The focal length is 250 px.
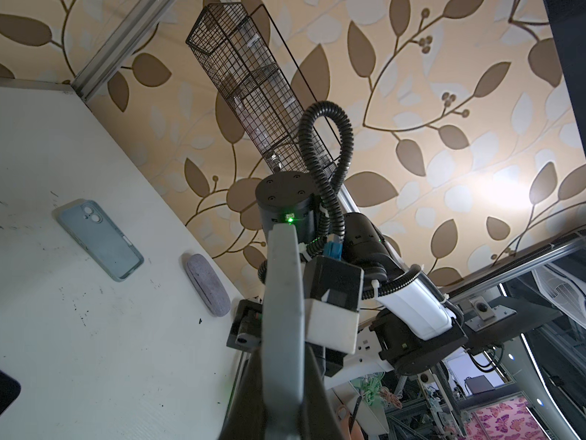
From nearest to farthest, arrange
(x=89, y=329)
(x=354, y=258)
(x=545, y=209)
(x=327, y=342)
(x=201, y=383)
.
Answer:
(x=327, y=342)
(x=354, y=258)
(x=89, y=329)
(x=201, y=383)
(x=545, y=209)

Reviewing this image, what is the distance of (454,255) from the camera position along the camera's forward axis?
72.9 centimetres

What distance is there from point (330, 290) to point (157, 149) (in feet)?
2.30

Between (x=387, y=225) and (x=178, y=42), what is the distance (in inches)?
27.35

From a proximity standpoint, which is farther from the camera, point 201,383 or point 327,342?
point 201,383

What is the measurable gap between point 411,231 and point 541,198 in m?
0.32

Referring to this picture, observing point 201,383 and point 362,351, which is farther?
point 201,383

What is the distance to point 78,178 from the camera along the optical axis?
1.509 ft

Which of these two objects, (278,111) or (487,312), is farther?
(487,312)

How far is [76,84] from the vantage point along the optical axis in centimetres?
58.0

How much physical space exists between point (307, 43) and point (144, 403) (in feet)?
2.38

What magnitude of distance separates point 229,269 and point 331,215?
674mm

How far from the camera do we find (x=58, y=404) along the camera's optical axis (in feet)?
0.96

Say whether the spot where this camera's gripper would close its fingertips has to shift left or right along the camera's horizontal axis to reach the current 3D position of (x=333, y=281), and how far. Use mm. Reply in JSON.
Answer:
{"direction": "right", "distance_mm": 27}

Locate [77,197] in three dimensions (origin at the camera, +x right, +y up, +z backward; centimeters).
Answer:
(-40.6, 3.9, -44.0)

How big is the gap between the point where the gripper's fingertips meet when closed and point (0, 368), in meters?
0.39

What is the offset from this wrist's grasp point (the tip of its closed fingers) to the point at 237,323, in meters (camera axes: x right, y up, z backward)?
(-0.041, -0.029, -0.106)

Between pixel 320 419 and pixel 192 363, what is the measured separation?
0.52m

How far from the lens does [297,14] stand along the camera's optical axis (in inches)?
21.48

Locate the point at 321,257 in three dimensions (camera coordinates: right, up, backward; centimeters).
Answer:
(1.6, -2.0, -14.3)

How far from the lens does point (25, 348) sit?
29.1cm

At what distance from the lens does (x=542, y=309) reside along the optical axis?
0.63 metres

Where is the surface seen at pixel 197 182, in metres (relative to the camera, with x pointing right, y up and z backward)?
(-0.279, 0.102, -0.697)

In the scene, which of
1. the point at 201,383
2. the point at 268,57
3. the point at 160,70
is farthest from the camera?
the point at 160,70

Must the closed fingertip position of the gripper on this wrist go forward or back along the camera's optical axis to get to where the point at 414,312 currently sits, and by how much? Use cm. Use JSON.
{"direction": "forward", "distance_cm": 24.8}

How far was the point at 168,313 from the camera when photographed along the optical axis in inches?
19.32

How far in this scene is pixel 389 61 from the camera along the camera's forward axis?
1.869 feet
